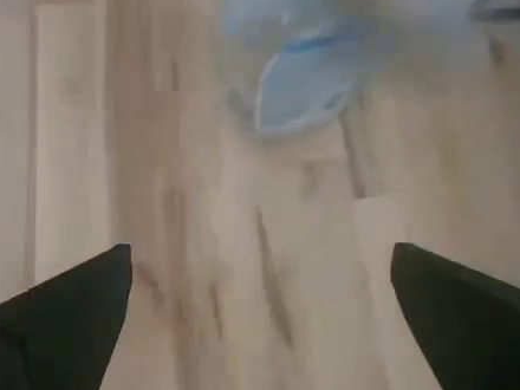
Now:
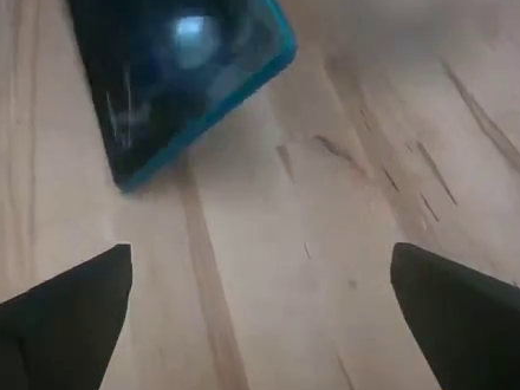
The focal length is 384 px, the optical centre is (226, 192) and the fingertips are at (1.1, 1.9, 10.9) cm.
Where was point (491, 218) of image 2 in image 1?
[244, 357]
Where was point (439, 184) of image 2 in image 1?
[214, 322]
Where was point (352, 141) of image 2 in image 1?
[162, 271]
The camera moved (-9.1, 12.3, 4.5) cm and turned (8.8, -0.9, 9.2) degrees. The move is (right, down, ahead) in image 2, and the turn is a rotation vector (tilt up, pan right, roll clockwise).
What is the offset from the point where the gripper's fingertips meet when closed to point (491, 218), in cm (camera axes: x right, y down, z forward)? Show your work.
In image 1: (244, 357)
Lens distortion: small
Without the rotation = (244, 357) rotated by (-8.8, 0.9, -9.2) degrees = (285, 426)
Shift in y = 426 - 218 = 208 px
Pixels from centre = 426 - 192 = 234 px
Depth = (focal length * move down - pixels from centre * move ahead) / shift = (384 * 12.3 - 234 * 4.5) / 208 = (4723.2 - 1053) / 208 = 3670.2 / 208 = 17.6 cm
Right of the camera = (x - centre x) * depth / focal length = (491 - 226) * 17.6 / 384 = 12.1 cm
Down from the camera = (y - centre y) * depth / focal length = (218 - 192) * 17.6 / 384 = 1.2 cm
Offset = (right, down, depth) - fingertips = (12.1, 1.2, 17.6) - (1.1, 1.9, 10.9) = (11.0, -0.7, 6.7) cm
Between the fingers? no
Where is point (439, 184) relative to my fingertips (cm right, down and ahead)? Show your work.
In image 1: (214, 322)
Lens distortion: small
Without the rotation = (214, 322) rotated by (-8.8, 0.9, -9.2) degrees = (247, 391)
Shift in y = 391 - 184 = 207 px
Pixels from centre = 391 - 192 = 199 px
Depth = (focal length * move down - pixels from centre * move ahead) / shift = (384 * 12.3 - 199 * 4.5) / 207 = (4723.2 - 895.5) / 207 = 3827.7 / 207 = 18.5 cm
Right of the camera = (x - centre x) * depth / focal length = (439 - 226) * 18.5 / 384 = 10.3 cm
Down from the camera = (y - centre y) * depth / focal length = (184 - 192) * 18.5 / 384 = -0.4 cm
Offset = (right, down, depth) - fingertips = (10.3, -0.4, 18.5) - (1.1, 1.9, 10.9) = (9.2, -2.3, 7.6) cm
Between the fingers? no
